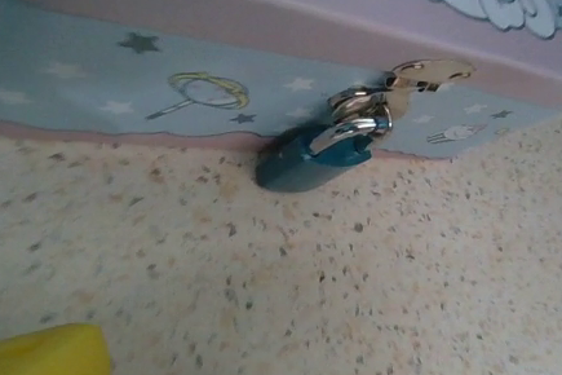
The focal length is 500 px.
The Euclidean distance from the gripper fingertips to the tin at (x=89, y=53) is 2.8 in.
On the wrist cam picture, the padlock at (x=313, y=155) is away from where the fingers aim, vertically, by 0.6 in up.
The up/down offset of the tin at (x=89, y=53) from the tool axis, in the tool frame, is 2.1 in up.
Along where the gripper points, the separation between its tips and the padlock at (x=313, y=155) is 2.1 in.
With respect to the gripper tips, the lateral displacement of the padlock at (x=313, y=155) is 0.4 in left.
